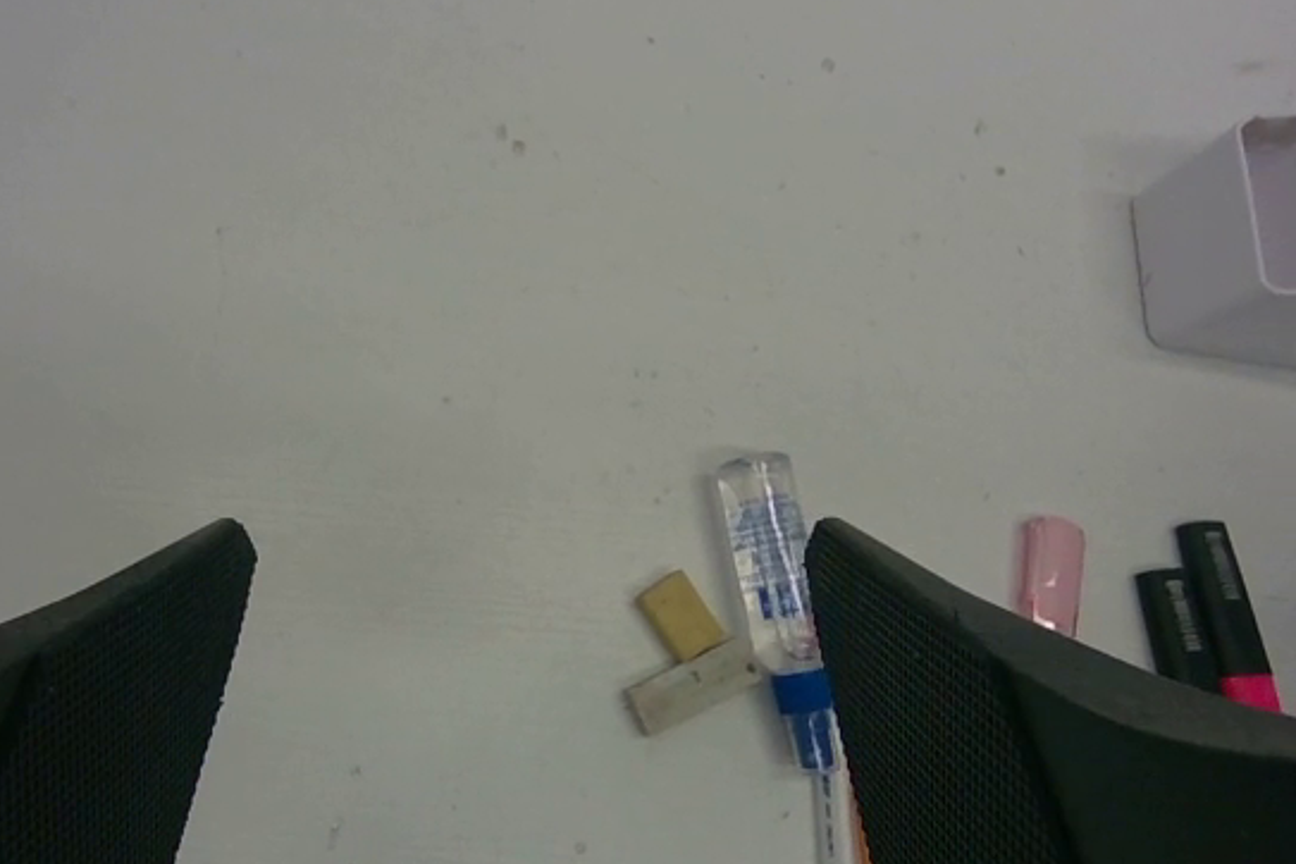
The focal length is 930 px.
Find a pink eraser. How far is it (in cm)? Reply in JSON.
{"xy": [1048, 538], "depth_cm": 42.6}
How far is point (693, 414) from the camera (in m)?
0.42
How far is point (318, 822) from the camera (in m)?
0.35
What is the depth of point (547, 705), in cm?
37.6
